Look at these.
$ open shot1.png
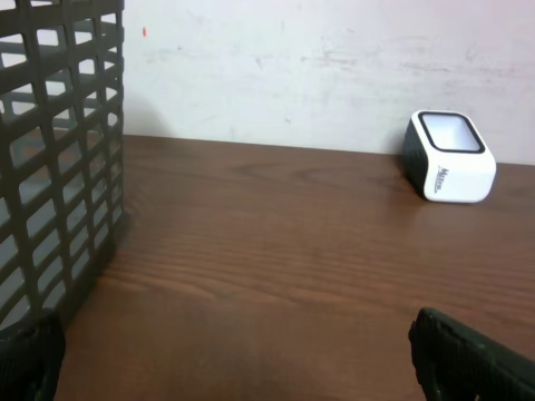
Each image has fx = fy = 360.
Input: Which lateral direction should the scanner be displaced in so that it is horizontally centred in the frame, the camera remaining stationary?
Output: left
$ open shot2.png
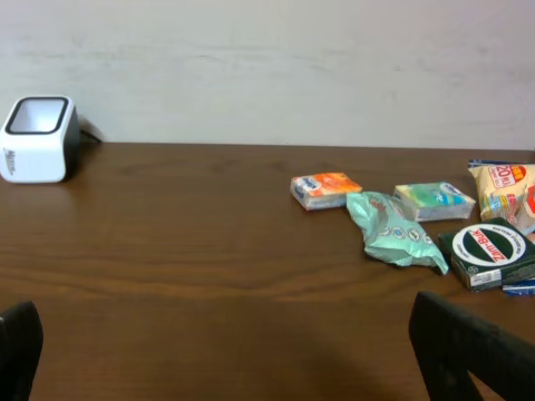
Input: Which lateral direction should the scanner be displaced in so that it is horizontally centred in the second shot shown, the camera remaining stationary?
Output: right
